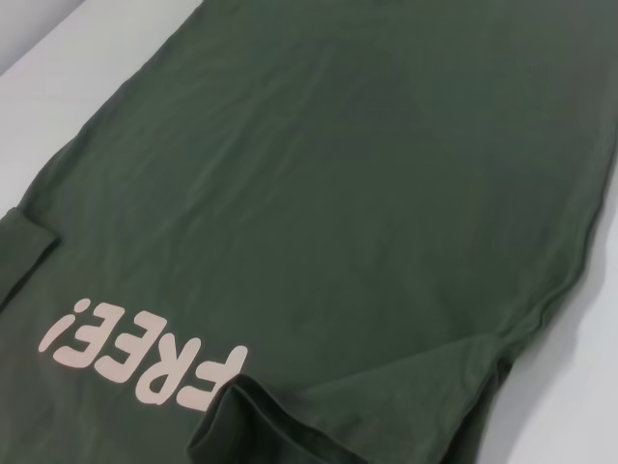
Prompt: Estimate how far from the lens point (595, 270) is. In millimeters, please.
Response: 332 mm, roughly.

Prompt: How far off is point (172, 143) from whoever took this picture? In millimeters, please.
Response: The camera is 583 mm from point (172, 143).

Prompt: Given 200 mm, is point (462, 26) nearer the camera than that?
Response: No

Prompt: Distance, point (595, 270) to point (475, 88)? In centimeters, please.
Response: It comes to 20.0 cm.

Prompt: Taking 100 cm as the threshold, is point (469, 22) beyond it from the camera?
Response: No

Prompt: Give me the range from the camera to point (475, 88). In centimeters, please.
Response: Roughly 47.4 cm from the viewpoint.

